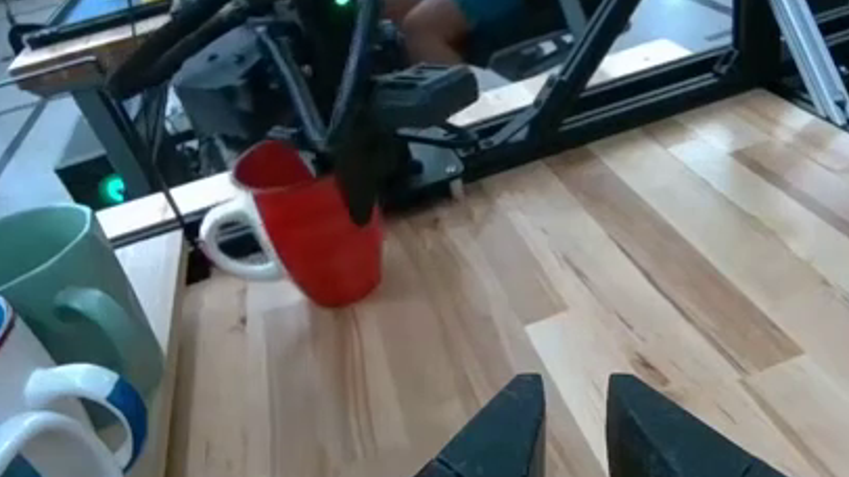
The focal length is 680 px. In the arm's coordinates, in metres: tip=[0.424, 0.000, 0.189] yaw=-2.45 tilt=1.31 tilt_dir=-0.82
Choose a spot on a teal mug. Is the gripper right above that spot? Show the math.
Teal mug: pixel (67, 289)
Spot straight below the gripper: below the picture
Gap right in the picture ≈ -0.236 m
Gap up in the picture ≈ 0.175 m
Picture right, in the arm's axes = (cos(yaw), sin(yaw)) = (cos(-2.45), sin(-2.45)) = (-0.770, -0.638)
Picture up, in the arm's axes = (-sin(yaw), cos(yaw)) = (0.638, -0.770)
Move = gap right × picture right + gap up × picture up = -0.236 × (-0.770, -0.638) + 0.175 × (0.638, -0.770) = (0.293, 0.016) m
New position = tip + move = (0.424, 0.000) + (0.293, 0.016) = (0.717, 0.016) m
Distance to move = √(0.293² + 0.016²) = 0.293 m
Lined up (within 0.02 m)? 0.293 ≥ 0.02, so no
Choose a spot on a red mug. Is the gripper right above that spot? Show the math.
Red mug: pixel (323, 250)
Spot straight below the gripper: below the picture
Gap right in the picture ≈ -0.175 m
Gap up in the picture ≈ 0.309 m
Picture right, in the arm's axes = (cos(yaw), sin(yaw)) = (cos(-2.45), sin(-2.45)) = (-0.770, -0.638)
Picture up, in the arm's axes = (-sin(yaw), cos(yaw)) = (0.638, -0.770)
Move = gap right × picture right + gap up × picture up = -0.175 × (-0.770, -0.638) + 0.309 × (0.638, -0.770) = (0.332, -0.126) m
New position = tip + move = (0.424, 0.000) + (0.332, -0.126) = (0.756, -0.126) m
Distance to move = √(0.332² + (-0.126)²) = 0.355 m
Lined up (within 0.02 m)? 0.355 ≥ 0.02, so no
